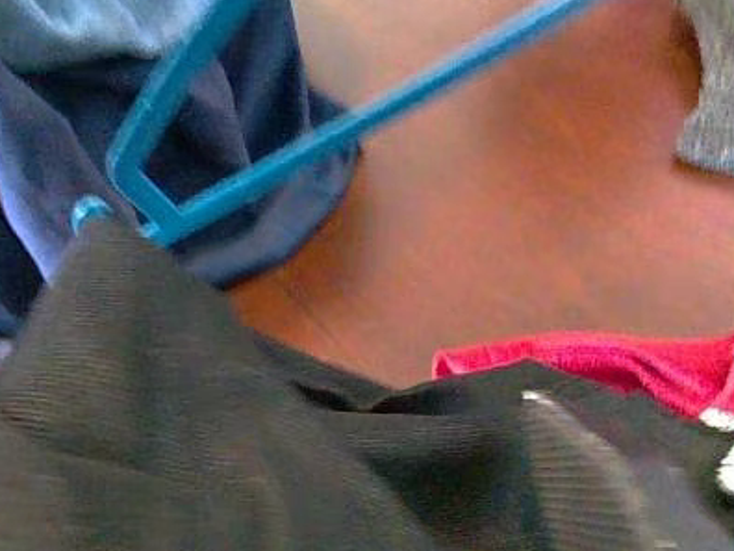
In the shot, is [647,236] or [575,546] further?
[647,236]

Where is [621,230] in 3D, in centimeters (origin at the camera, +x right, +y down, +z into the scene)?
(10.3, -1.8, 32.2)

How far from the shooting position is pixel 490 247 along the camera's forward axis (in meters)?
0.327

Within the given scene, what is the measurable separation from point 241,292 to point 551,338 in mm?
133

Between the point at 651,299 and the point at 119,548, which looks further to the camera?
the point at 651,299

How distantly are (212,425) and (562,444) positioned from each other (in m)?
0.042

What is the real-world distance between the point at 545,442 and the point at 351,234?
0.853ft

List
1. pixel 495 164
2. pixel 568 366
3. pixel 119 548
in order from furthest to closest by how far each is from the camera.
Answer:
pixel 495 164
pixel 568 366
pixel 119 548

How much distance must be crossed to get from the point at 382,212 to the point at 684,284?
128mm

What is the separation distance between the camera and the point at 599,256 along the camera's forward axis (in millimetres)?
313

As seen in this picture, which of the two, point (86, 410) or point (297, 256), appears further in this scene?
point (297, 256)

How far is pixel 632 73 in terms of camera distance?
397 mm

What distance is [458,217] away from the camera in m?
0.343

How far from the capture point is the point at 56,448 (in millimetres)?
79

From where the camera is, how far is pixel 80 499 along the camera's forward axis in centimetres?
7.4

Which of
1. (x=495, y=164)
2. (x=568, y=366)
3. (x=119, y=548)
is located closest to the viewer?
(x=119, y=548)

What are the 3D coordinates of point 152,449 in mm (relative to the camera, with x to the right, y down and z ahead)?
(-25, 20, 85)

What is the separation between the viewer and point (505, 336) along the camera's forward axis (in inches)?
11.49

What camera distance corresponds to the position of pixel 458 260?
1.065 ft

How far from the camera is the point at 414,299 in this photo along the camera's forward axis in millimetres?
312

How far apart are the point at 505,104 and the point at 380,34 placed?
10.5 centimetres

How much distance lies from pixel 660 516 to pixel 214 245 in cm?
25.9

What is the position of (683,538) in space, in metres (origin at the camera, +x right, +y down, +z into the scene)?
(0.030, 0.025, 0.074)
